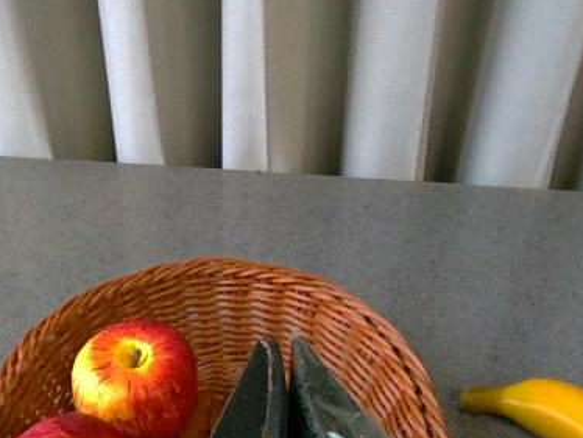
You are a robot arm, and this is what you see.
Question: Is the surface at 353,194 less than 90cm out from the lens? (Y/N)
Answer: Y

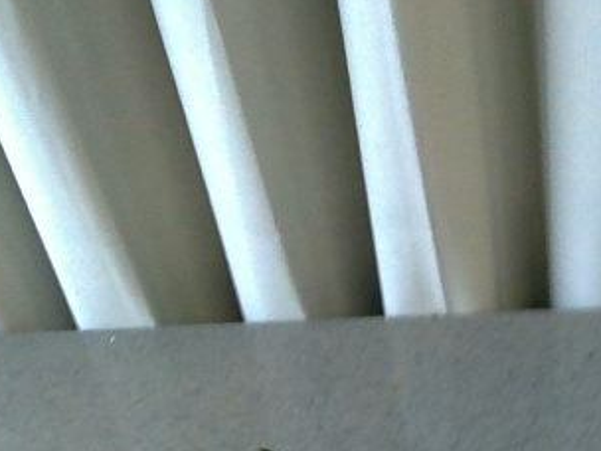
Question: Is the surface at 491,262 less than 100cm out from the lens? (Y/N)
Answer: Y

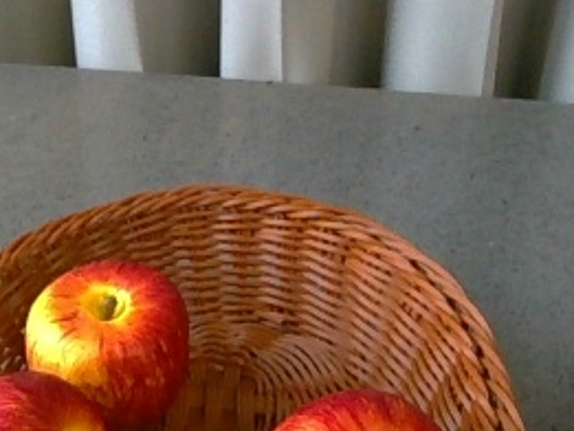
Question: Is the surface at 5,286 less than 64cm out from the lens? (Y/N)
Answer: Y

